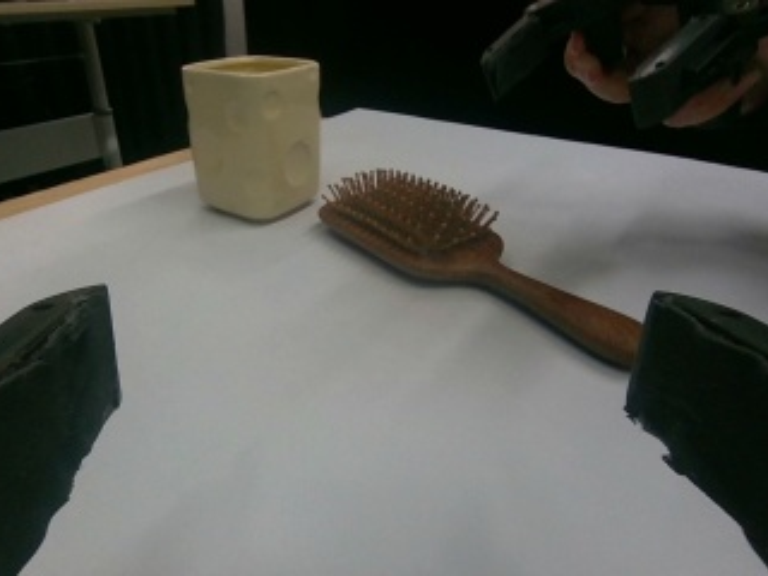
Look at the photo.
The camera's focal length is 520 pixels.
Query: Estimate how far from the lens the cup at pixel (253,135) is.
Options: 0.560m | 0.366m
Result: 0.366m
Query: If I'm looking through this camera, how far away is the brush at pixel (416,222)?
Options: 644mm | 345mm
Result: 345mm
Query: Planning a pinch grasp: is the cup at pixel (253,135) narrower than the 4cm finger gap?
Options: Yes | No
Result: No
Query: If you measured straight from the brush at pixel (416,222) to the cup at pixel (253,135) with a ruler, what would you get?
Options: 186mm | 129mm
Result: 129mm
